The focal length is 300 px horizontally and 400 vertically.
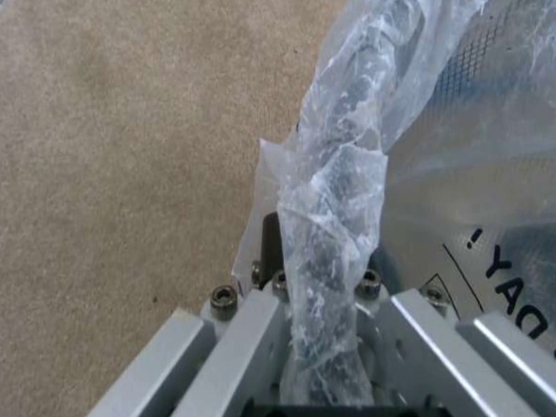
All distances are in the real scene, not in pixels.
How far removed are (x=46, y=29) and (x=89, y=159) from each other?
176 millimetres

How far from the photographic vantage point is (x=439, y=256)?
218 millimetres

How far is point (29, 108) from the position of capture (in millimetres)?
382

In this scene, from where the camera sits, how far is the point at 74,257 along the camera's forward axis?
0.335m

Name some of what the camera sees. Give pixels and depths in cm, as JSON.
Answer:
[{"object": "trash bin", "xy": [497, 171], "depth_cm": 17.9}]

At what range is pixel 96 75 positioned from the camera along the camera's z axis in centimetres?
41.3

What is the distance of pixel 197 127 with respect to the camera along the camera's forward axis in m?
0.413

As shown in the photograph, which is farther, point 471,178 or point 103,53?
point 103,53

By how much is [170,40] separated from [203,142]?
0.468 ft

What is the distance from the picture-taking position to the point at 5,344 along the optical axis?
11.80 inches

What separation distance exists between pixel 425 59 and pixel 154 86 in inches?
15.23

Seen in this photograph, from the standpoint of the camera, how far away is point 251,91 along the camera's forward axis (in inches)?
17.59

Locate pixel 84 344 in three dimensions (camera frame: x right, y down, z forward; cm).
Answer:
(-19.8, 10.5, 31.1)

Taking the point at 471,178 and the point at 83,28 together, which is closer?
the point at 471,178

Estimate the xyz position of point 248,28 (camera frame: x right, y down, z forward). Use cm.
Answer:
(-4.7, -21.4, 48.5)

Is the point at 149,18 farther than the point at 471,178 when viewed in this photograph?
Yes

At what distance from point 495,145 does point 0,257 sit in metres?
0.452

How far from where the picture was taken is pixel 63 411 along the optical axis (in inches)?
11.44
